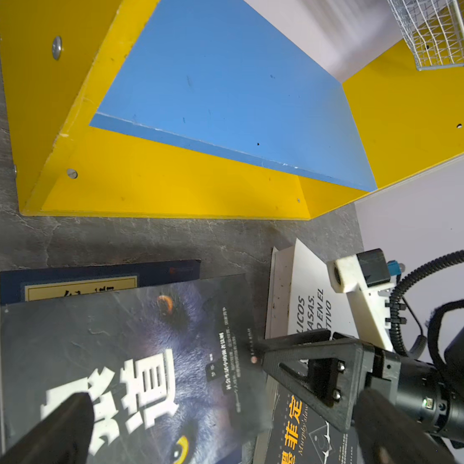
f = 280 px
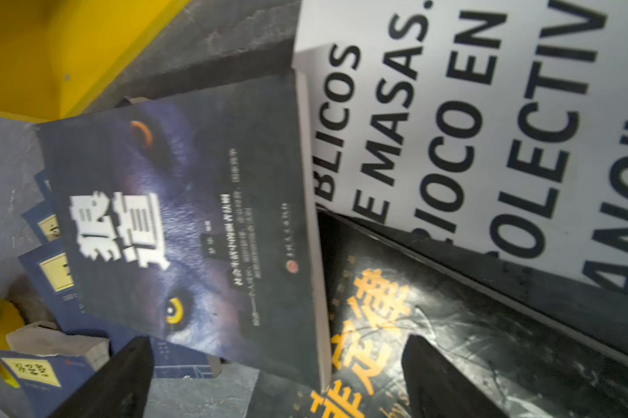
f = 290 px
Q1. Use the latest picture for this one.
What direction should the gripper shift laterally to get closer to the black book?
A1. left

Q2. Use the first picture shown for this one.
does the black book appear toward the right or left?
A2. left

